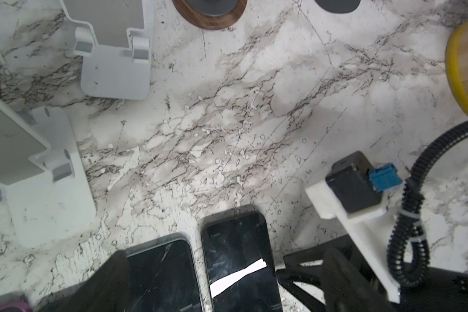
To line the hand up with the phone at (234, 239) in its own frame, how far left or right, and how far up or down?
right by 13 millimeters and down by 134 millimeters
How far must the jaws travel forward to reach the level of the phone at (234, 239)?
about 123 millimeters
